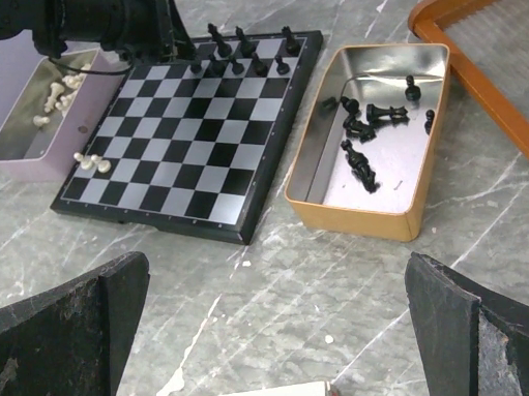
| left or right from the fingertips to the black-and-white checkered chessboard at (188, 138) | left |
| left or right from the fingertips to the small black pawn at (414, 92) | right |
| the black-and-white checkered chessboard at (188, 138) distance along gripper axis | 32.2 centimetres |
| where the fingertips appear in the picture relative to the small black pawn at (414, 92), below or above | below |
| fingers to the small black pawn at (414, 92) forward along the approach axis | 30.8 centimetres |
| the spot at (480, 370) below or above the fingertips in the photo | below |
